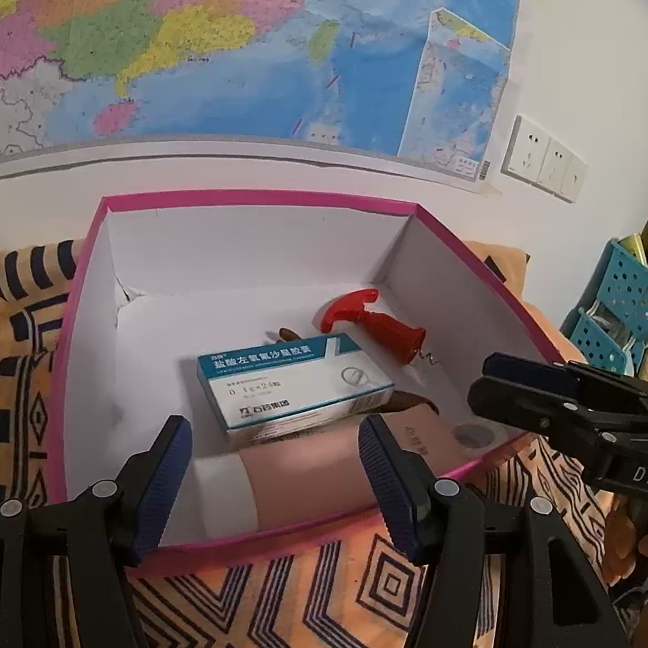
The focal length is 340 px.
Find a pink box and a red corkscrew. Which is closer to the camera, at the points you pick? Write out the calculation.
Pink box: pixel (253, 198), depth ≈ 26.3 cm
Red corkscrew: pixel (381, 326), depth ≈ 29.8 cm
Comparison: 26.3 < 29.8
Closer to the camera: pink box
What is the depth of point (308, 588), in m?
0.157
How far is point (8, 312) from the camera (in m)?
0.262
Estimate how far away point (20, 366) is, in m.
0.235
